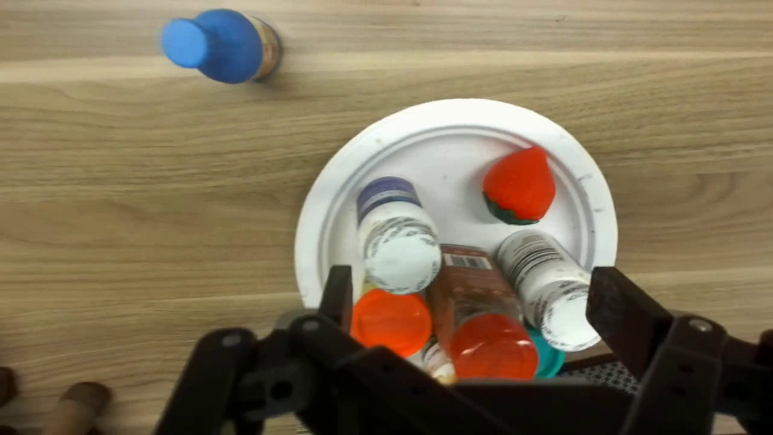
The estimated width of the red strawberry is 0.04 m.
